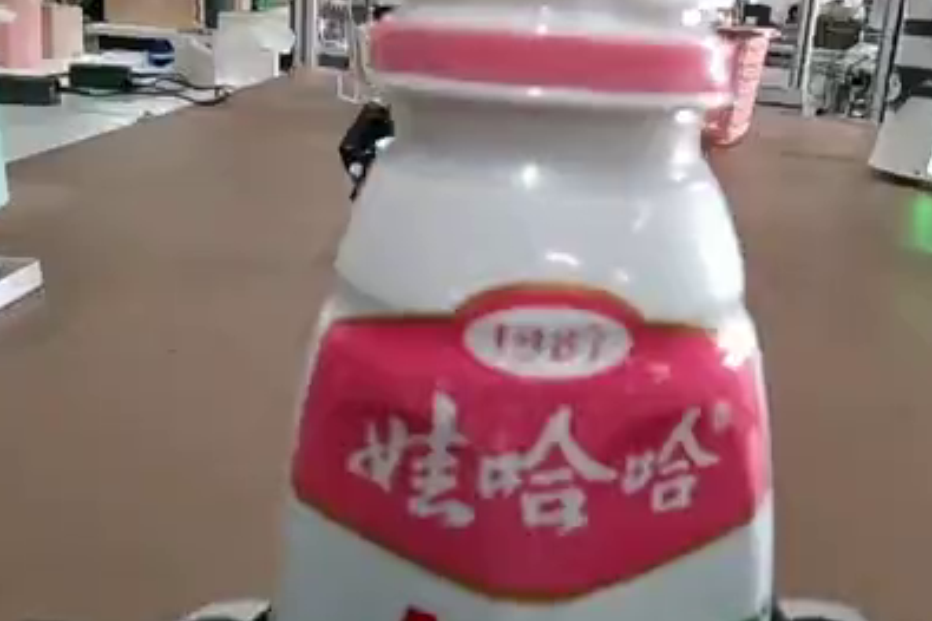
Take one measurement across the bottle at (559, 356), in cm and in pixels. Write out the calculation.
True size ≈ 4.3 cm
Edge pixels: (312, 356), (758, 356)
Apparent size = 758 - 312 = 446 px
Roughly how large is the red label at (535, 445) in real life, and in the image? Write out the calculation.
True size ≈ 4.5 cm
Edge pixels: (298, 445), (765, 445)
Apparent size = 765 - 298 = 467 px
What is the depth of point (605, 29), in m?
0.085
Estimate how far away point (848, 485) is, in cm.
39.7
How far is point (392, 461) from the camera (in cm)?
8.0
